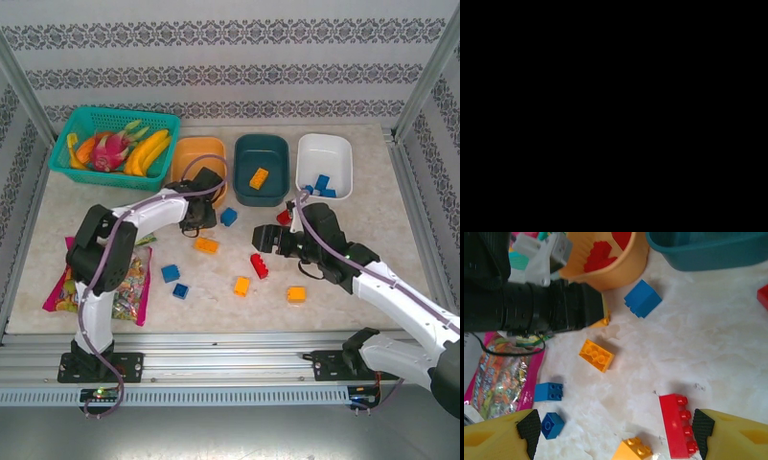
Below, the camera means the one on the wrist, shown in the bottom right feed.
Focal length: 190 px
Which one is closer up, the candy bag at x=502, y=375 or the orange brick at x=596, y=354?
orange brick
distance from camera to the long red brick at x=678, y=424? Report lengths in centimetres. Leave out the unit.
19.3
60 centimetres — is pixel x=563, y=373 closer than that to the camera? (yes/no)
Yes.
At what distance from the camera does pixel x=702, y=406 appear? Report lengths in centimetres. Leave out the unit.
21.2
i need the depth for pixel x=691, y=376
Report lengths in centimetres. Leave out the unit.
22.7
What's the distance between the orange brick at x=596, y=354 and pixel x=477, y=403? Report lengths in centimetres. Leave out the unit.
33.4
